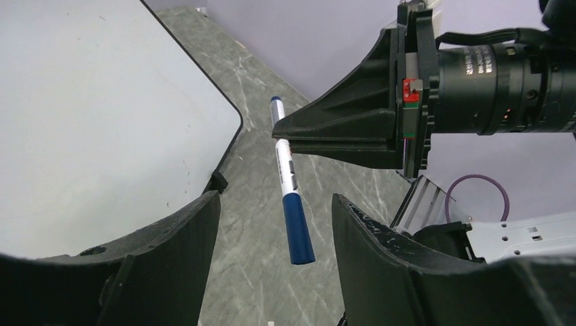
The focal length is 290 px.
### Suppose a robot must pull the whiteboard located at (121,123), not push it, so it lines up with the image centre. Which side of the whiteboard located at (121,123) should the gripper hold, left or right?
right

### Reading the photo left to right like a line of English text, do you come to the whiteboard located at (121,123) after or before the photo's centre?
before

